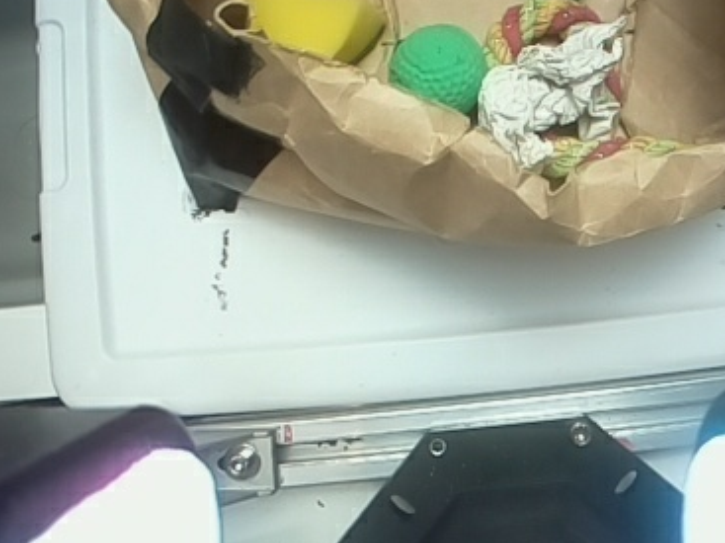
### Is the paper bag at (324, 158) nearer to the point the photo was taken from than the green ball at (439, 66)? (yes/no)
Yes.

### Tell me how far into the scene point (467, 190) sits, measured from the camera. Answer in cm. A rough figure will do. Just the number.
19

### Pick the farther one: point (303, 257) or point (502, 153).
point (303, 257)

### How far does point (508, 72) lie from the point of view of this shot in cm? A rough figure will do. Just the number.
26

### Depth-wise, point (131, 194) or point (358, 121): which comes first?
point (358, 121)

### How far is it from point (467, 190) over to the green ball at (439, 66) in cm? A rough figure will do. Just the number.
9

